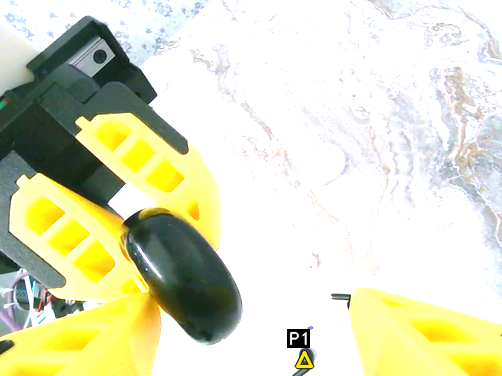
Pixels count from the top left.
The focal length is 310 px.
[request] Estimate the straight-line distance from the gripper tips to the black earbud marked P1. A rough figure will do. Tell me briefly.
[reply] 249 mm away.
